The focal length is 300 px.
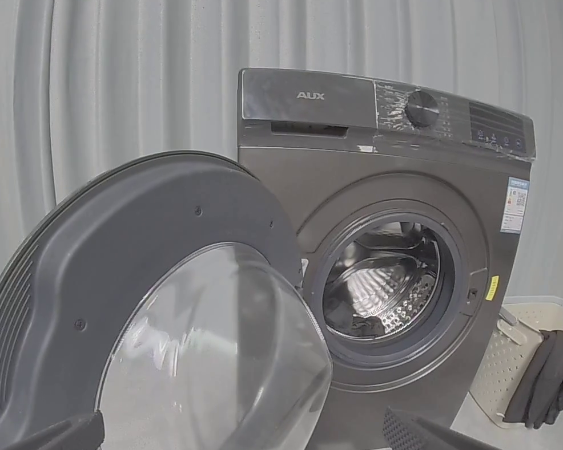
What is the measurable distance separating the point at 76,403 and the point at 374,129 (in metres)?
0.513

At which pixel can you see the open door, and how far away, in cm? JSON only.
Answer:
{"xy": [145, 364], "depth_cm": 18.6}

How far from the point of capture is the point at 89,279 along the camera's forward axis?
6.31 inches

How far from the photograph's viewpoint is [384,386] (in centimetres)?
59.1

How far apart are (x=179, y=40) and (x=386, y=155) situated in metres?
0.799

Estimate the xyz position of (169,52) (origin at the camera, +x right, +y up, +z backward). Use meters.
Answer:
(-0.341, 0.573, -0.861)

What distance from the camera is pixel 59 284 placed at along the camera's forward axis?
14.4cm

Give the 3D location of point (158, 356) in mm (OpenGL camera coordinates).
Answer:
(-89, -95, -191)

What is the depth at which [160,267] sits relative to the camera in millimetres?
213

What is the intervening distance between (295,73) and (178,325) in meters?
0.413

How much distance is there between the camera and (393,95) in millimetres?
472

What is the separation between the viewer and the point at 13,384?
0.408 ft

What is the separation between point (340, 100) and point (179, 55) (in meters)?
0.700

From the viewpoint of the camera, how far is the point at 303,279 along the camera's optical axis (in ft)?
1.718

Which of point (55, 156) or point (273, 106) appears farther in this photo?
point (55, 156)

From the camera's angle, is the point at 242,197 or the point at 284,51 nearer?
the point at 242,197

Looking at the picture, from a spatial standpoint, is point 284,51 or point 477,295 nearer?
point 477,295

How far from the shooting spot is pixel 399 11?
920 mm
